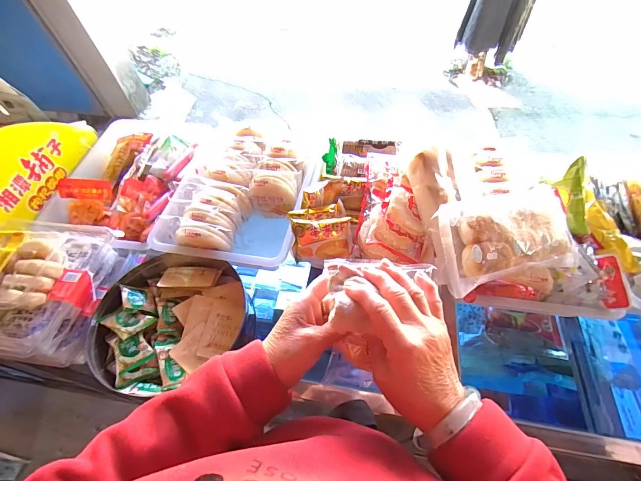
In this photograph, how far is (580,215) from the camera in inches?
19.79

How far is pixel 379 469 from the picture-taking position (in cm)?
24.2

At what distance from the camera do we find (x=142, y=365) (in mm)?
465

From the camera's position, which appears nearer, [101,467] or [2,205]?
[101,467]

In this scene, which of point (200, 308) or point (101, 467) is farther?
point (200, 308)

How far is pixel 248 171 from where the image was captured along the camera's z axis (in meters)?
0.622

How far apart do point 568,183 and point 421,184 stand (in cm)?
26.2

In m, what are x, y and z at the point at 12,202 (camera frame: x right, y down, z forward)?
(-0.541, -0.066, 0.576)

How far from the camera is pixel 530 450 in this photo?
0.250 m

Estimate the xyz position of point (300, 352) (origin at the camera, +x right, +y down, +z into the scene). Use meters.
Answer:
(-0.018, 0.102, 0.300)

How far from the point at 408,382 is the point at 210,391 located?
16.5 cm

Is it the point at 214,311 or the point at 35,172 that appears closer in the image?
the point at 214,311

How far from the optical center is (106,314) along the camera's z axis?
1.639 feet

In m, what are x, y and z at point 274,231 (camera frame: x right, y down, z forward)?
(-0.098, -0.019, 0.692)

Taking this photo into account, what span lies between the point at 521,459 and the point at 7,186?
2.648 feet

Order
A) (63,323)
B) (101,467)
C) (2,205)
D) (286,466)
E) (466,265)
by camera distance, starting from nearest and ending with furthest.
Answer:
(286,466) < (101,467) < (466,265) < (63,323) < (2,205)

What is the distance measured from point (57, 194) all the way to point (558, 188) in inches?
36.49

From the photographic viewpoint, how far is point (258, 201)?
2.024 feet

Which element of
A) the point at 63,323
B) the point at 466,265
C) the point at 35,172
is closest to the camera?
the point at 466,265

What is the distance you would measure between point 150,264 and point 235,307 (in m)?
0.176

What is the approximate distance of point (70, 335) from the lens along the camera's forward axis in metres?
0.485

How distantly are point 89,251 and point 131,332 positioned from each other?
0.502 feet

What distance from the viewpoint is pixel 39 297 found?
0.443 meters
